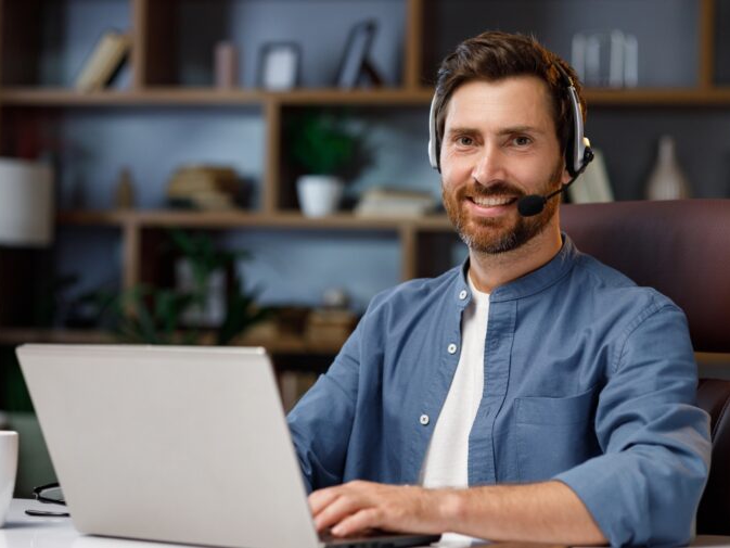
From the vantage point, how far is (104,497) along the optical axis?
1959 millimetres

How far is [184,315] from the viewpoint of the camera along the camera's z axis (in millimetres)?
6950

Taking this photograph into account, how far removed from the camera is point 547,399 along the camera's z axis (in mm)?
2422

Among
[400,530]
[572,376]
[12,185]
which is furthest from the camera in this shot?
[12,185]

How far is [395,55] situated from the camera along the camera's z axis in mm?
6978

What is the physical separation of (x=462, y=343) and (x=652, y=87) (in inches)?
155

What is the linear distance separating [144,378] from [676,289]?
105 cm

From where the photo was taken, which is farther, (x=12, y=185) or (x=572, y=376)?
(x=12, y=185)

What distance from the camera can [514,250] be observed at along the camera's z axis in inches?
103

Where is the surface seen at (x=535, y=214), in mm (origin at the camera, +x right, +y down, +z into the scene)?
(210, -74, 2531)

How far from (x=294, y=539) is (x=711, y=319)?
3.20 ft

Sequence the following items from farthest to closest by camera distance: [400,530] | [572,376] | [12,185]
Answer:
[12,185] → [572,376] → [400,530]

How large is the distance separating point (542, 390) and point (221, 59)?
15.0ft

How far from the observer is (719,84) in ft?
21.7

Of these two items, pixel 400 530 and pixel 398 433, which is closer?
pixel 400 530

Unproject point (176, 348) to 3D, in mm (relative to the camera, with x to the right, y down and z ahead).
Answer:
(-160, 63, 1737)

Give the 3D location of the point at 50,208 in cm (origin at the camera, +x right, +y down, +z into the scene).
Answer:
(-105, -22, 685)

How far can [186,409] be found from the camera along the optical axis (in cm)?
177

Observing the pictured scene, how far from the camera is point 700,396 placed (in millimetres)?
2638

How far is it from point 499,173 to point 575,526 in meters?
0.73

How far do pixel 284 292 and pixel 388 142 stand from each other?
24.9 inches

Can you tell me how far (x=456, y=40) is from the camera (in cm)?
687
